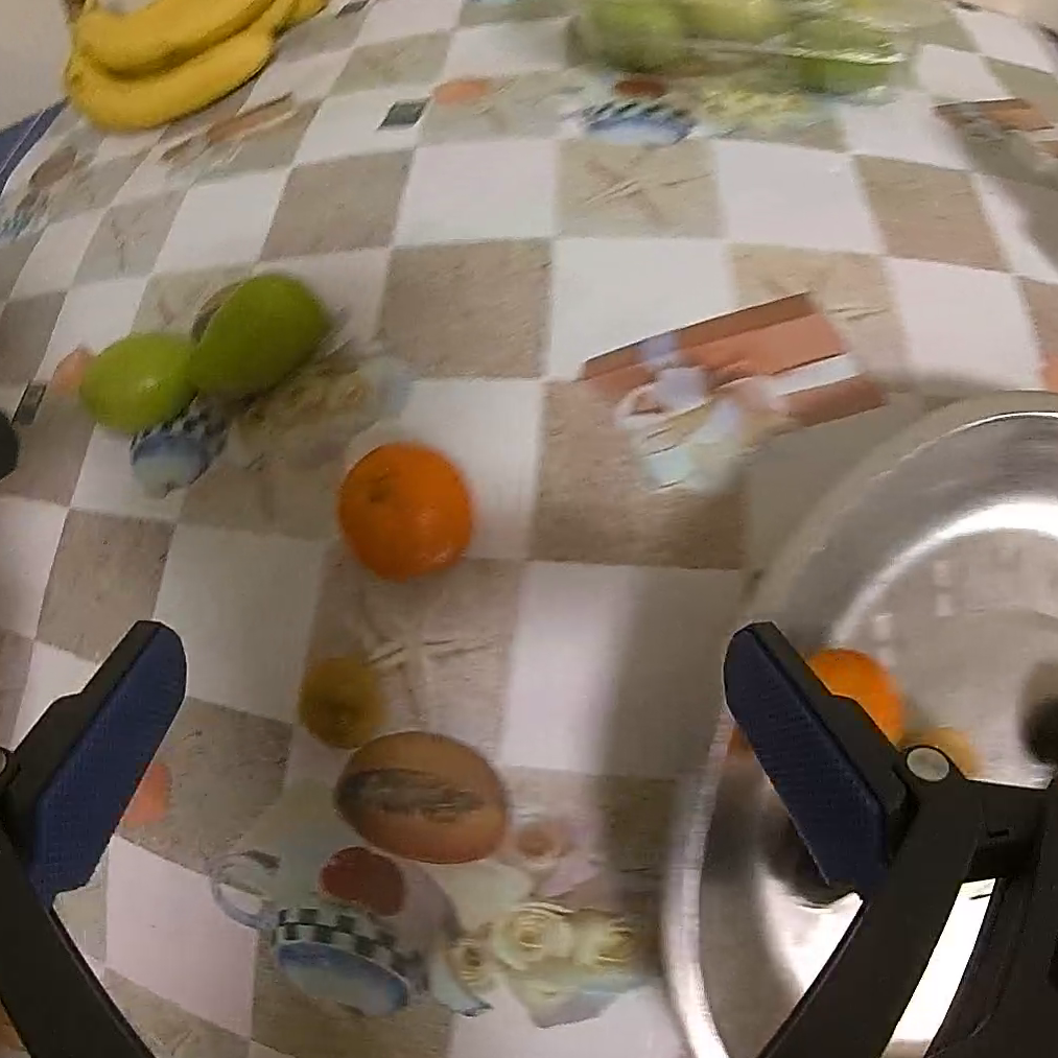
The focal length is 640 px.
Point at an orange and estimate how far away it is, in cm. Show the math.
Location: (404, 511)
Opposite edges: (384, 442), (424, 576)
Size in the image = sqrt((424 - 384)^2 + (576 - 442)^2) = 140 px
Actual size: about 3.9 cm
Depth = focal length * actual size / size in the image = 640 * 3.9 / 140 = 17.8 cm
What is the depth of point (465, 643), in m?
0.181
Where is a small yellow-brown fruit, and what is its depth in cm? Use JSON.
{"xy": [339, 699], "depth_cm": 16.9}
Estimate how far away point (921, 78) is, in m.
0.226
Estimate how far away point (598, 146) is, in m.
0.246
